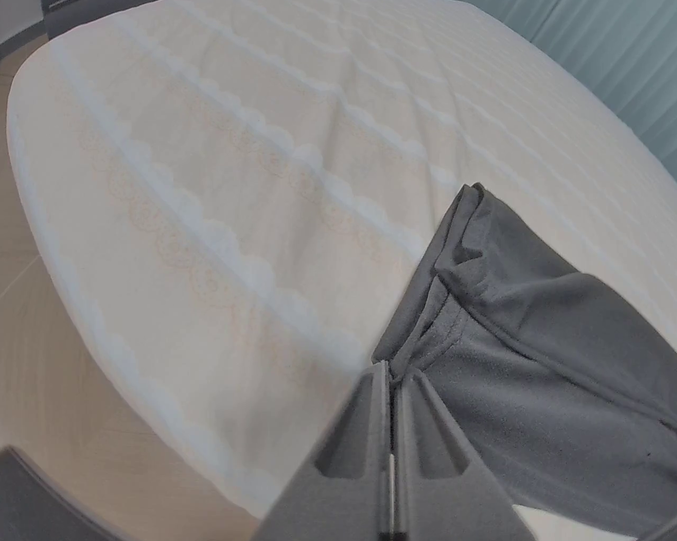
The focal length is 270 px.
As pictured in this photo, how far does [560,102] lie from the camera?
400 mm

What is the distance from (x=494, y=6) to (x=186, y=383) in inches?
68.43

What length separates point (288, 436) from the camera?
0.114 meters

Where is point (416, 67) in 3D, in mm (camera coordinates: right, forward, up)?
(90, 278, 253)

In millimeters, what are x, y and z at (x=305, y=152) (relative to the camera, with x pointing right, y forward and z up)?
(-24, 176, 78)

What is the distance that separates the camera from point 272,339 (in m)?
0.130

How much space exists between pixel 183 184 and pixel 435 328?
16.2 centimetres

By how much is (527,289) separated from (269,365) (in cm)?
15.4

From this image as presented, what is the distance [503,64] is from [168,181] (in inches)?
23.90

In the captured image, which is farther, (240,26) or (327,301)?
(240,26)

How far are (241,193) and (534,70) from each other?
30.05 inches

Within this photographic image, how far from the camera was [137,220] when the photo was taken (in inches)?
5.36

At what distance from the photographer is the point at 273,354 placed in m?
0.127

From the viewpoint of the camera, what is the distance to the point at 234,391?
0.385 feet

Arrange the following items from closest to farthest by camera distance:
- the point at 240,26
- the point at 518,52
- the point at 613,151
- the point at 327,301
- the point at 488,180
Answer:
the point at 327,301, the point at 488,180, the point at 240,26, the point at 613,151, the point at 518,52

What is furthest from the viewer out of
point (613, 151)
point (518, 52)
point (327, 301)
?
point (518, 52)

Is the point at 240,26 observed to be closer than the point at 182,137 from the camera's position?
No

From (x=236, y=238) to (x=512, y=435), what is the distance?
181 mm

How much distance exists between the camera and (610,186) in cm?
29.2

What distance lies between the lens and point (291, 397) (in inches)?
4.76

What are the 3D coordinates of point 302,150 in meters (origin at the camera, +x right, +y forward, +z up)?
(-0.026, 0.177, 0.080)

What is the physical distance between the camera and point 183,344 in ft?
0.394
